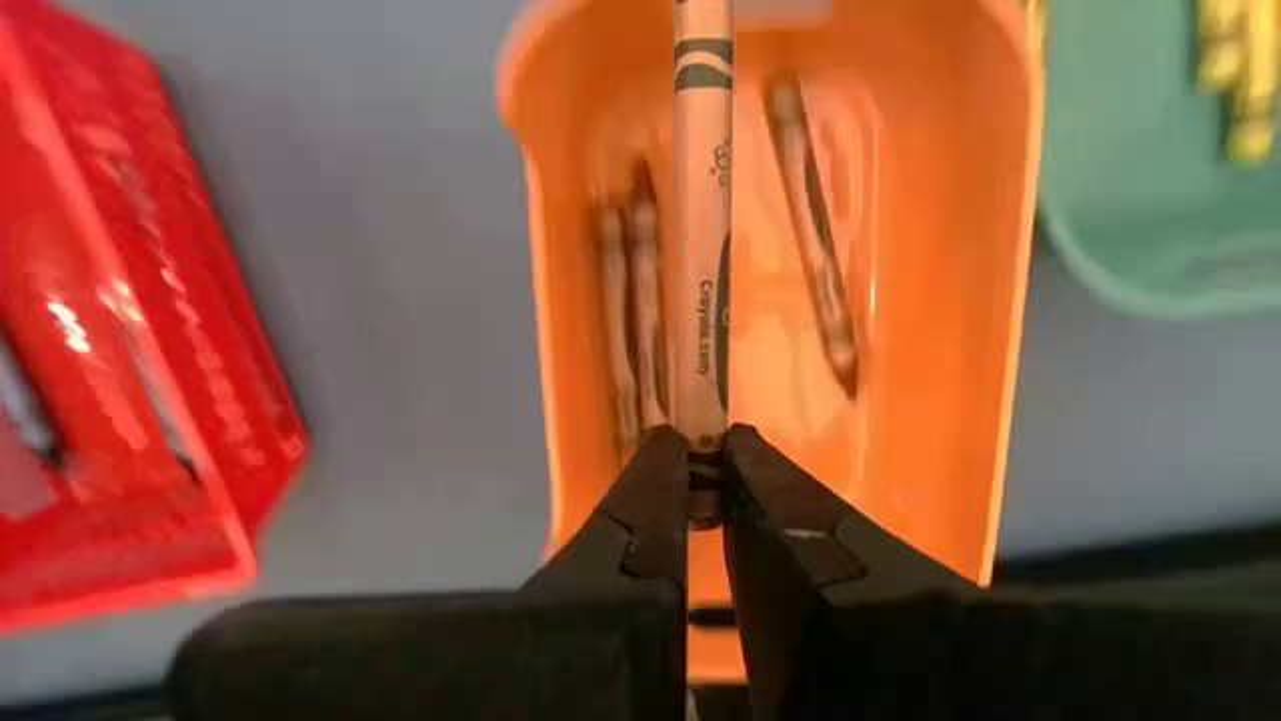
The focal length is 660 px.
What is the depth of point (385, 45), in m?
0.177
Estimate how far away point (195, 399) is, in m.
0.157
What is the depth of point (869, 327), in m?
0.187
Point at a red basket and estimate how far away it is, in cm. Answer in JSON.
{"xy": [131, 523], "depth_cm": 20.0}
